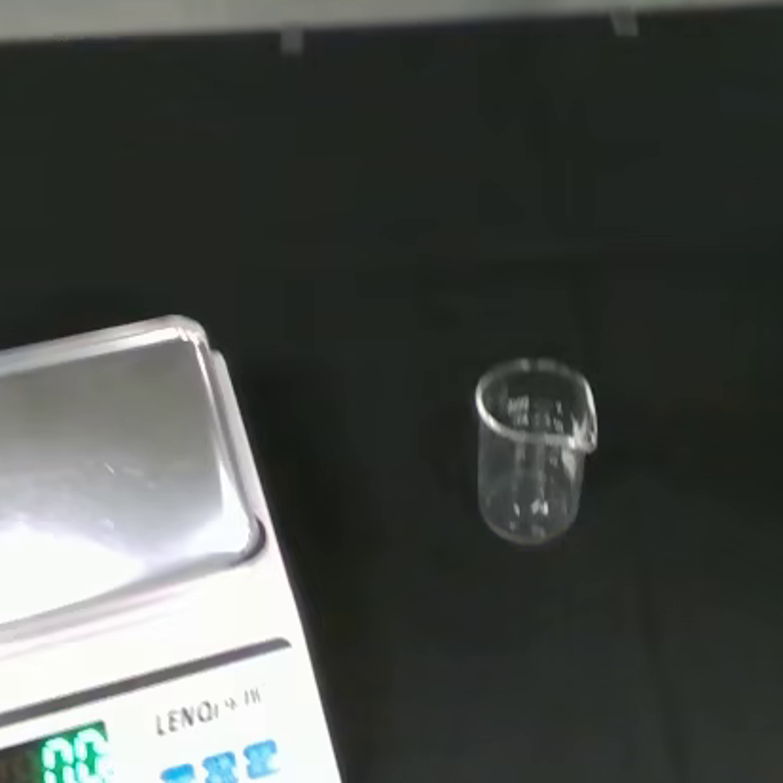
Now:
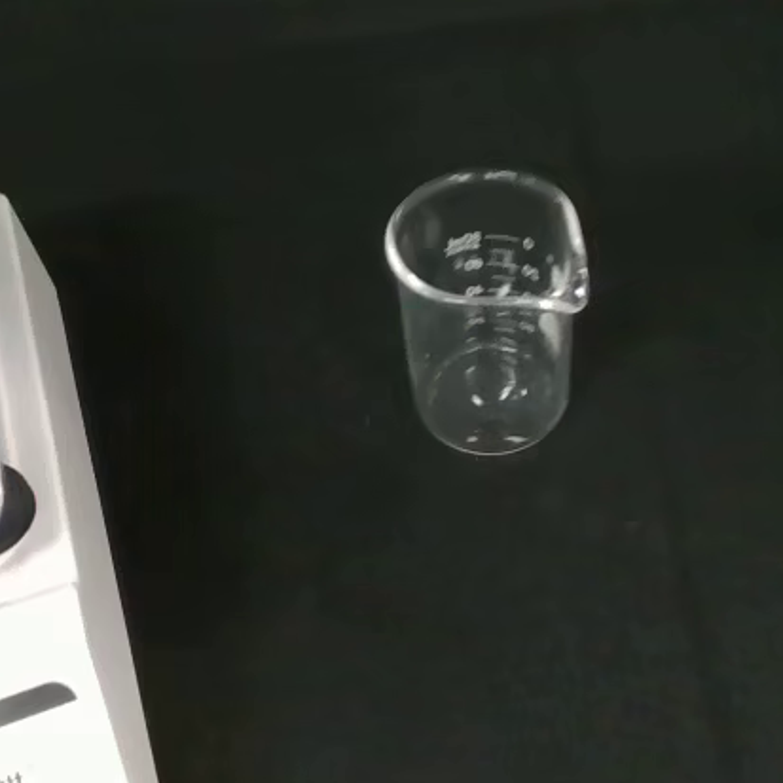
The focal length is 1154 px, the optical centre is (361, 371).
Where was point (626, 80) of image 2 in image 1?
[621, 307]
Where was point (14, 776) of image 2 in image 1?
[254, 689]
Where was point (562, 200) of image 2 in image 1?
[584, 382]
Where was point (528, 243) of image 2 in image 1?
[559, 406]
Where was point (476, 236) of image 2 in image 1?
[527, 400]
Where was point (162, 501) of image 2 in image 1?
[312, 556]
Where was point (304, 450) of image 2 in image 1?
[404, 530]
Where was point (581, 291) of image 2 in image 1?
[593, 437]
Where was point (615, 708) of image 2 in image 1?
[601, 695]
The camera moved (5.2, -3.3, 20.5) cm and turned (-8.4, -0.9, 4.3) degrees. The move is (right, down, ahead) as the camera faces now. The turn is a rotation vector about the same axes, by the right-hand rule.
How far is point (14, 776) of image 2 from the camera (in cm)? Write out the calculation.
Same point in image 1: (254, 689)
Lens distortion: small
Corrected for the turn = (254, 689) rotated by (8.4, 0.9, -4.3) degrees = (292, 519)
Disparity in x = 292 - 14 = 278 px
Pixels from centre = 292 - 361 = -69 px
Depth = (focal length * move right - pixels from centre * move ahead) / disparity = (1154 * 5.2 - (-69) * 20.5) / 278 = (6000.8 - (-1414.5)) / 278 = 7415.3 / 278 = 26.7 cm
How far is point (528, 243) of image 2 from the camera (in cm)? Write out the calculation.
Same point in image 1: (559, 406)
Lens distortion: small
Corrected for the turn = (559, 406) rotated by (8.4, 0.9, -4.3) degrees = (575, 220)
Disparity in x = 575 - 528 = 47 px
Pixels from centre = 575 - 361 = 214 px
Depth = (focal length * move right - pixels from centre * move ahead) / disparity = (1154 * 5.2 - 214 * 20.5) / 47 = (6000.8 - 4387) / 47 = 1613.8 / 47 = 34.3 cm
